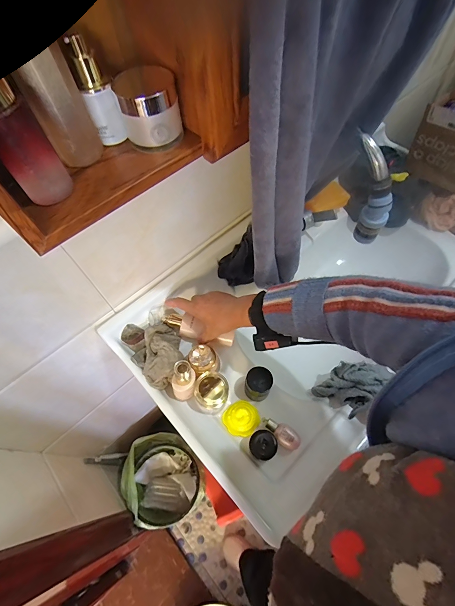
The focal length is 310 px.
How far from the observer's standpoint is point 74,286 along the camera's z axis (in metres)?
0.487

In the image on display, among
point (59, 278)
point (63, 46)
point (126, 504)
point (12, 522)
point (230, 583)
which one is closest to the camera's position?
point (63, 46)

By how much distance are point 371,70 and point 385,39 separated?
0.134 ft

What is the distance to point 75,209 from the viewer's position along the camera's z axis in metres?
0.292

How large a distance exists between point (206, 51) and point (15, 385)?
0.595 metres

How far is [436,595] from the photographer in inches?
5.75

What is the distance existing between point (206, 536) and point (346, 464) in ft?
3.600

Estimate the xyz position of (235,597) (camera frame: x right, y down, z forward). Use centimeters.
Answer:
(2.6, 97.3, 101.6)

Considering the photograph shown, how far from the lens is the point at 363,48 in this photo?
1.138 ft

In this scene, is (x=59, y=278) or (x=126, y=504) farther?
(x=126, y=504)

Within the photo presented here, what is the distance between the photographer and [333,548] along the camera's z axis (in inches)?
8.18

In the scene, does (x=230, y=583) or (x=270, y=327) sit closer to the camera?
(x=270, y=327)

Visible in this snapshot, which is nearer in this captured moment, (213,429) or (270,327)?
(270,327)

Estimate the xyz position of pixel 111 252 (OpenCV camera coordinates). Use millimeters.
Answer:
(-188, -81, 497)

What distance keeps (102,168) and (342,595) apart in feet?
1.294

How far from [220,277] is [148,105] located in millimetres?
417

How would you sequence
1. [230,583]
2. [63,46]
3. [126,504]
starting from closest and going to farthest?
[63,46], [126,504], [230,583]

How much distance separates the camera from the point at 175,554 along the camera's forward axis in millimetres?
1067

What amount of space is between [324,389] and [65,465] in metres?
0.693

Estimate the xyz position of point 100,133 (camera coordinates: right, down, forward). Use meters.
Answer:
(-0.134, -0.178, 0.323)

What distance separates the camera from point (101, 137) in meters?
0.327

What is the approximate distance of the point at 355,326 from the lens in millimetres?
353

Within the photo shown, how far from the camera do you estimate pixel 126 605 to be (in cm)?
101.5
